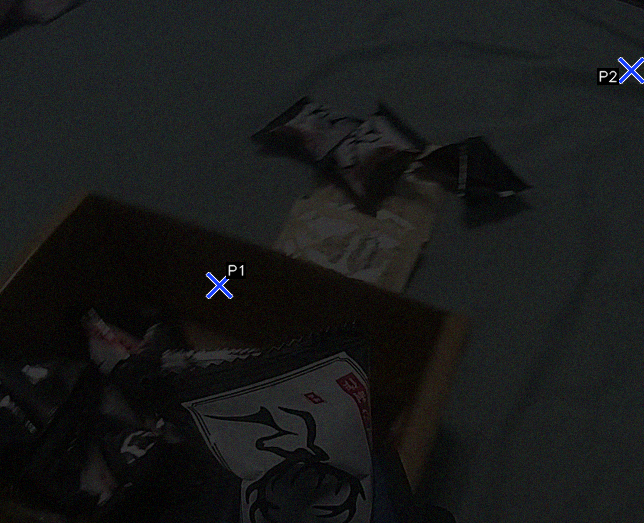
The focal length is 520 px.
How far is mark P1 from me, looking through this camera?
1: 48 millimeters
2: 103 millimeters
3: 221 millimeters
3
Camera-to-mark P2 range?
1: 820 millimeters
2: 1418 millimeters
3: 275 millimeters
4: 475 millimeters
4
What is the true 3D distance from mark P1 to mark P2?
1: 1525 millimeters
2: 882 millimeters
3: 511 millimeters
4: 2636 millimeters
3
